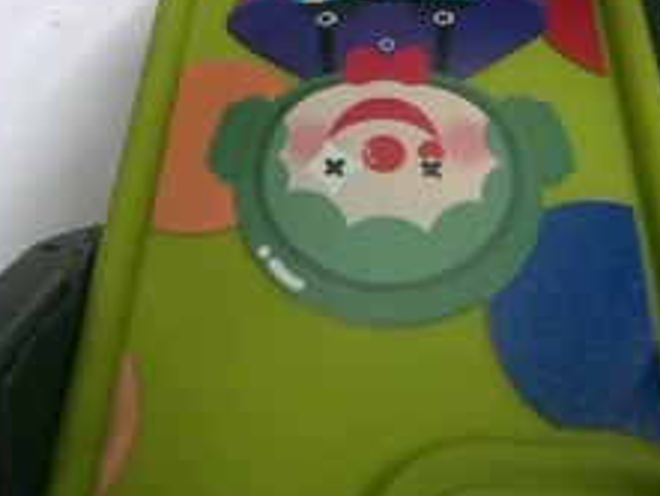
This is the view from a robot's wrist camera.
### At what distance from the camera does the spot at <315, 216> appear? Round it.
It's roughly 7 centimeters from the lens.

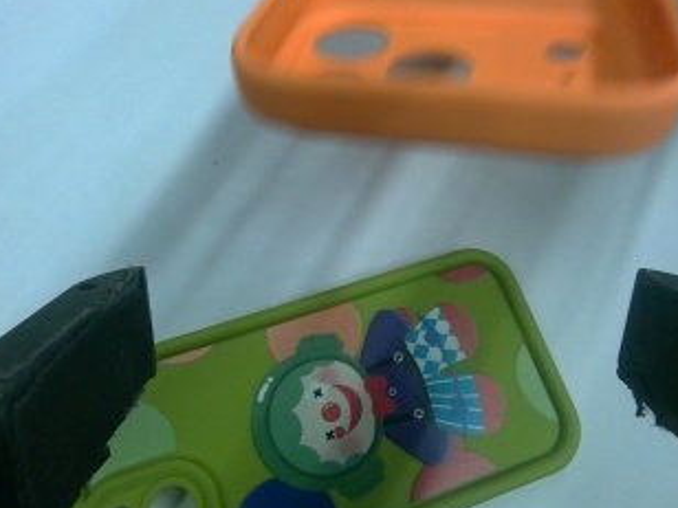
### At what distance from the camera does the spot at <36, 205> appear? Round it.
It's roughly 18 centimeters from the lens.

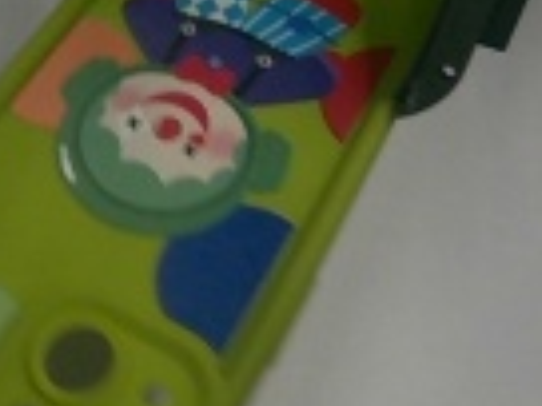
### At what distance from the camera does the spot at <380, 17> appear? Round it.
It's roughly 20 centimeters from the lens.

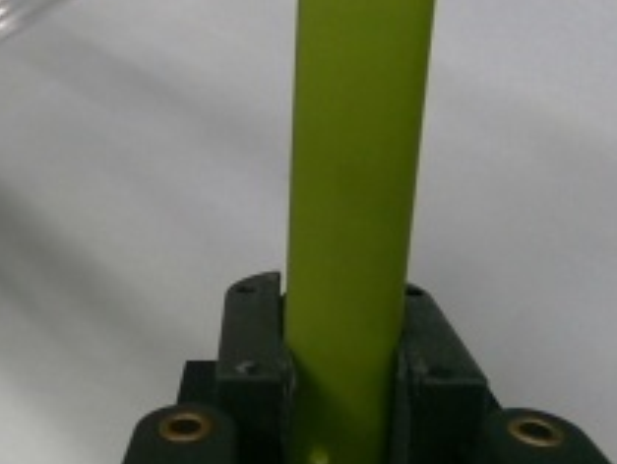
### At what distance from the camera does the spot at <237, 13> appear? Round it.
It's roughly 28 centimeters from the lens.

